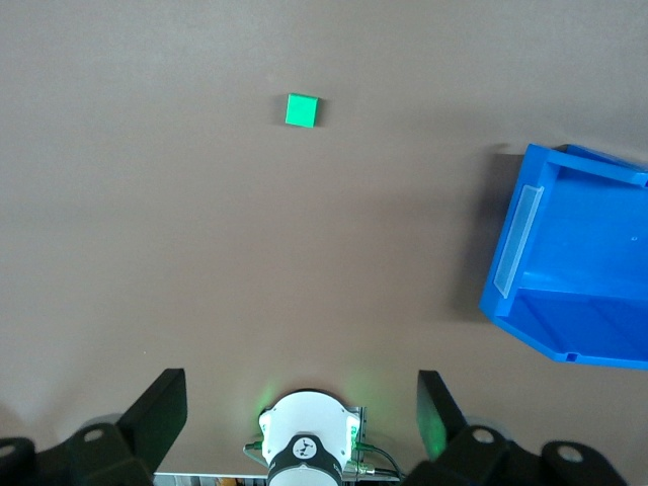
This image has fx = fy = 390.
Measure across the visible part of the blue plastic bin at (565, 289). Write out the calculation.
Real size ≈ 26.8 cm
Edge pixels: (561, 360), (581, 147)
Size in the image = √((581 - 561)² + (360 - 147)²) = 214 px
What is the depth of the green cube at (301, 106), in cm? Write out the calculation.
Real size ≈ 3.5 cm
Edge pixels: (300, 125), (303, 95)
Size in the image = √((303 - 300)² + (125 - 95)²) = 30 px
Distance = focal length · real size / size in the image = 390 · 3.5 / 30 = 45.5 cm
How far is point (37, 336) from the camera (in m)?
0.68
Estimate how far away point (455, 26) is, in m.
0.46
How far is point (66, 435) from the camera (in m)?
0.79
